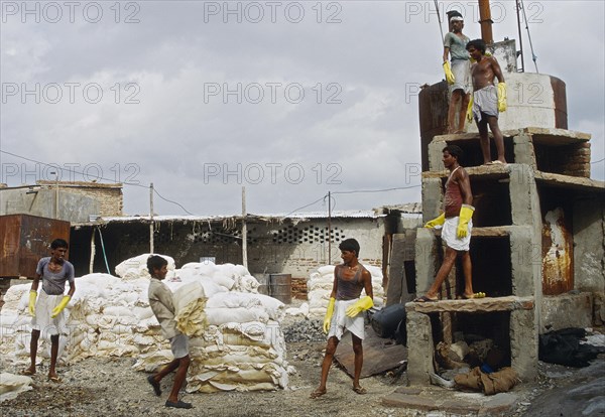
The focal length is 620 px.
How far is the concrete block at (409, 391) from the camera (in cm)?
641.8
